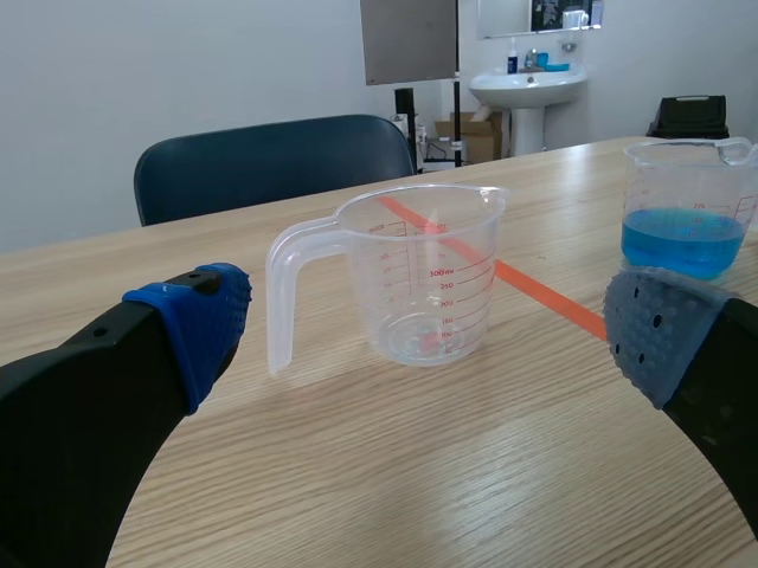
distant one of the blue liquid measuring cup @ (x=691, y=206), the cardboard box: cardboard box
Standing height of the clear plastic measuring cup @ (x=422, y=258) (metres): 0.088
